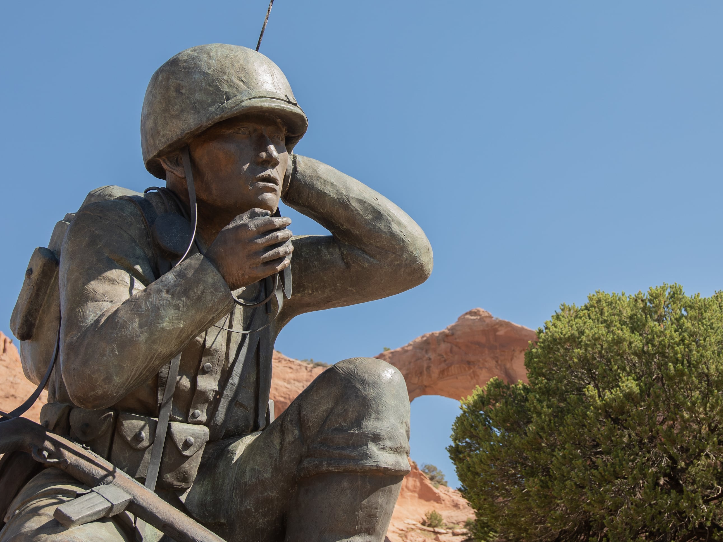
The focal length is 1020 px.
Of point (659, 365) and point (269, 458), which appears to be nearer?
point (269, 458)

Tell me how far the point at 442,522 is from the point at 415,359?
294 inches

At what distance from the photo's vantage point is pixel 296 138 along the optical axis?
298cm

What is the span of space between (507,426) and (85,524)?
1235 centimetres

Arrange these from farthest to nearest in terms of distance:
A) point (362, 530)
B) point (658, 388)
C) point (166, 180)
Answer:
point (658, 388) → point (166, 180) → point (362, 530)

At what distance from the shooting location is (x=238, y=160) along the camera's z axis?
9.28 feet

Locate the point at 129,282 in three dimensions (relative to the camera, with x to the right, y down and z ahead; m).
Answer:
(-0.59, 0.03, 2.70)

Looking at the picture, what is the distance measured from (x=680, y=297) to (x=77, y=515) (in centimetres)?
1369

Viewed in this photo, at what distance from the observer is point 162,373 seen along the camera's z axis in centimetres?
272

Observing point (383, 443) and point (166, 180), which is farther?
point (166, 180)

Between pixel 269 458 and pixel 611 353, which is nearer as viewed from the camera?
pixel 269 458

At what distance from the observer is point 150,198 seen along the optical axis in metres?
3.00

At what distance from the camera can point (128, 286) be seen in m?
2.69

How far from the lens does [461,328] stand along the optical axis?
35575 mm

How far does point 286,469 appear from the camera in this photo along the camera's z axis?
8.82ft

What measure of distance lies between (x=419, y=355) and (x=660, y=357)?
22.6 metres

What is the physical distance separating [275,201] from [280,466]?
2.36 ft

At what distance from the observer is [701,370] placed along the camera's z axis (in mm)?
12982

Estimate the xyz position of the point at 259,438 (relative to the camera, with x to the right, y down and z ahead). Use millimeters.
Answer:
(-270, 448, 2775)

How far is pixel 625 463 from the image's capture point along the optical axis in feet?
42.3

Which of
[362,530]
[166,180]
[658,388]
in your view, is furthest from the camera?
[658,388]

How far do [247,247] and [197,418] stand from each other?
54cm

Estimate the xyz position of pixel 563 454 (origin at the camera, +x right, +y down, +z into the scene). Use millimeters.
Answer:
(2635, 2399, 13165)
